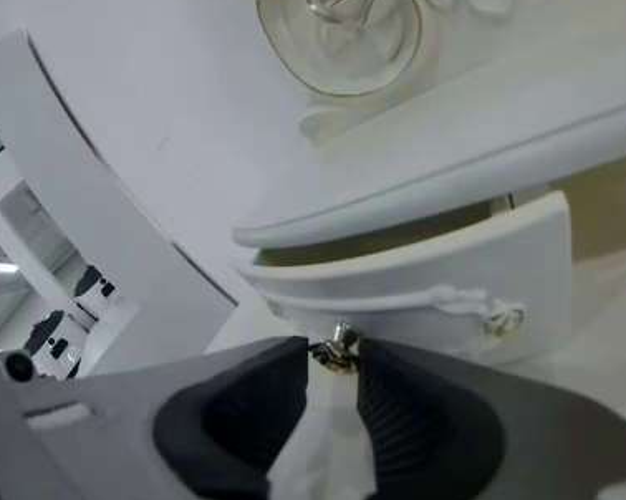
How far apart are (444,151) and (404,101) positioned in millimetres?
128

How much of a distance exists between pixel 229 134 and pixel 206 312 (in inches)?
30.78

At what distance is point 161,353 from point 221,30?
0.962 m

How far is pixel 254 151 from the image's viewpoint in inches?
12.79

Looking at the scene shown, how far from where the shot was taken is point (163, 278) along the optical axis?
0.830 metres

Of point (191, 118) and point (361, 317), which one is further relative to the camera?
point (191, 118)

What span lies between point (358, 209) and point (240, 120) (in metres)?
0.285

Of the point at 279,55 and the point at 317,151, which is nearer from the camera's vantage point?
the point at 279,55

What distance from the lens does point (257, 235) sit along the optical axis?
13.5cm

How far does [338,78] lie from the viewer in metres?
0.167

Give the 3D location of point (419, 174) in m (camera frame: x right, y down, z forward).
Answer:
(0.031, -0.022, 0.067)

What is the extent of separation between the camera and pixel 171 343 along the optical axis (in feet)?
2.755

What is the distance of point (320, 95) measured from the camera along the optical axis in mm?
181

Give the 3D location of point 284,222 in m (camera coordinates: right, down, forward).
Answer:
(-0.013, -0.012, 0.113)

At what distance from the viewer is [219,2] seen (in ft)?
0.603

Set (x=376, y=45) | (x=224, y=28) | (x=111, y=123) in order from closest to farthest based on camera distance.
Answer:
1. (x=376, y=45)
2. (x=224, y=28)
3. (x=111, y=123)

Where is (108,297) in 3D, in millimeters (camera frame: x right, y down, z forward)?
(-1589, 407, 1686)

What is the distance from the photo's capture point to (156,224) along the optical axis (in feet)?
2.677

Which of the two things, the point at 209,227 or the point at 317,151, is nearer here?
the point at 317,151

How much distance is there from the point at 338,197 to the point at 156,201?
755 mm

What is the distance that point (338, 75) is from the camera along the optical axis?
165 mm

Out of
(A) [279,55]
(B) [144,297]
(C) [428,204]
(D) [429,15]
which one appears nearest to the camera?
(C) [428,204]

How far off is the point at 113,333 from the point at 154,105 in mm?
782
